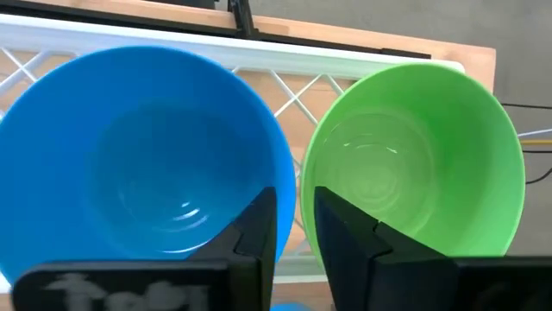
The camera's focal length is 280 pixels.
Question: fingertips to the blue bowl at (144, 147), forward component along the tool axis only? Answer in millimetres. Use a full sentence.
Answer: Only counting the approach direction, the blue bowl at (144, 147) is forward of the fingertip plane by 41 mm.

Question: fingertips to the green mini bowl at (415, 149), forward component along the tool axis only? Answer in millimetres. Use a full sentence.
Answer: Only counting the approach direction, the green mini bowl at (415, 149) is forward of the fingertip plane by 63 mm.

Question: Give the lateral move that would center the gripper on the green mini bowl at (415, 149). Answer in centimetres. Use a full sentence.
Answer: The lateral shift required before the jaws line up with the green mini bowl at (415, 149) is 7.3 cm to the right.

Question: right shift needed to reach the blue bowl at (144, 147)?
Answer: No.

